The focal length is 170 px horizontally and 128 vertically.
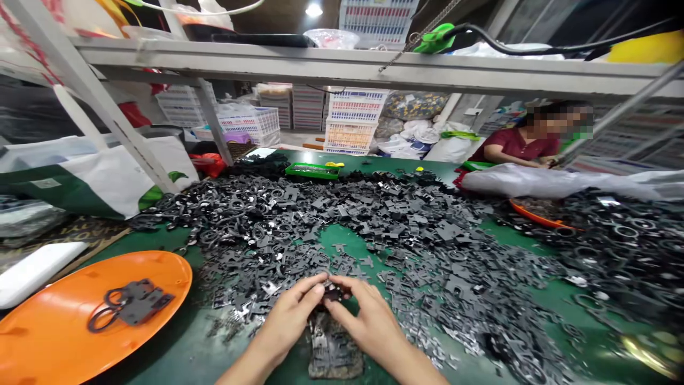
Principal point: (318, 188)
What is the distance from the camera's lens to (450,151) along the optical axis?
2.007 m

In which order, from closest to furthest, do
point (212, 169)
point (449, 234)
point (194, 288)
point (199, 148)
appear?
point (194, 288), point (449, 234), point (212, 169), point (199, 148)

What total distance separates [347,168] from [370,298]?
0.793 m

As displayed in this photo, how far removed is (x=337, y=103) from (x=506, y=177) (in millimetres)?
1740

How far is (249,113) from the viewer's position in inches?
95.44

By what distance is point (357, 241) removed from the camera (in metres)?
0.476

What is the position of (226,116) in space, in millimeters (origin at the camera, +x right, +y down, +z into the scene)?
(-1323, -1363, 2427)

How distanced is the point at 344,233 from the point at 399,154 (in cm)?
220.7

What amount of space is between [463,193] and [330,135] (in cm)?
176.6

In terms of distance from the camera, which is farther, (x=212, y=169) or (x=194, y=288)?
(x=212, y=169)

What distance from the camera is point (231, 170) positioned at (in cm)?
79.4

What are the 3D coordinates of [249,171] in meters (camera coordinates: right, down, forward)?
(-0.310, -0.099, 0.754)

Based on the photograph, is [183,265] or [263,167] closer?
[183,265]

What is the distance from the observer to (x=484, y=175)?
0.668 meters

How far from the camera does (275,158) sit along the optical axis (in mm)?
1003

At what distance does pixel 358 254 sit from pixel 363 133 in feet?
6.542

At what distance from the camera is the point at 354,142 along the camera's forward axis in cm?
210.3

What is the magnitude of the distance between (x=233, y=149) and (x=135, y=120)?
0.432 m

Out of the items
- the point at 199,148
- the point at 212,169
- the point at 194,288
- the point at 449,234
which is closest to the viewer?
the point at 194,288

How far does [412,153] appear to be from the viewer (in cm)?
233.1

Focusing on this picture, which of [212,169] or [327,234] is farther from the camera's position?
[212,169]

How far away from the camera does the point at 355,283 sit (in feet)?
0.811

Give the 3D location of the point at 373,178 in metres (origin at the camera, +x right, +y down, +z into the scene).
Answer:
(0.244, -0.060, 0.750)
